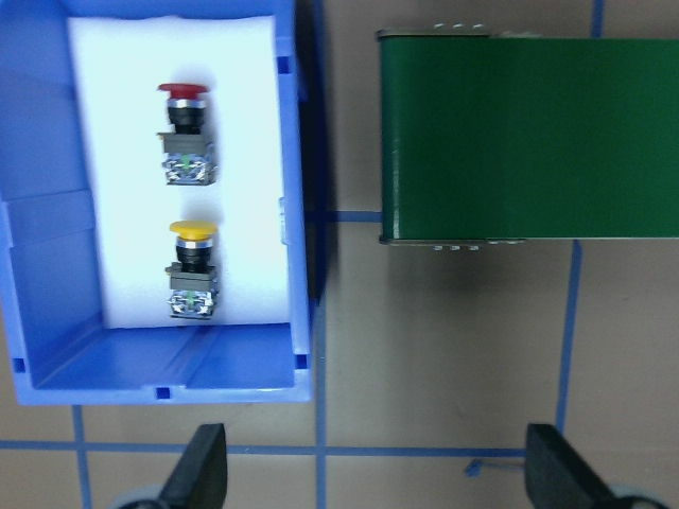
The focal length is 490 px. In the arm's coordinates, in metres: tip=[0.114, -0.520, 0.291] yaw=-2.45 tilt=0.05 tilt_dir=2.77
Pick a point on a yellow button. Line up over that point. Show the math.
Yellow button: at (192, 230)
Where the gripper would land: (350, 267)
Offset right in the picture ≈ -0.128 m
Offset up in the picture ≈ 0.043 m
Picture right, in the arm's axes = (cos(yaw), sin(yaw)) = (cos(-2.45), sin(-2.45)) = (-0.770, -0.638)
Picture up, in the arm's axes = (-sin(yaw), cos(yaw)) = (0.638, -0.770)
Move = offset right * picture right + offset up * picture up = -0.128 * (-0.770, -0.638) + 0.043 * (0.638, -0.770) = (0.126, 0.049) m
Goal = tip + move = (0.114, -0.520) + (0.126, 0.049) = (0.240, -0.471) m
Length of the move = sqrt(0.126^2 + 0.049^2) = 0.135 m
Lined up before moving (within 0.02 m)? 0.135 >= 0.02, so no
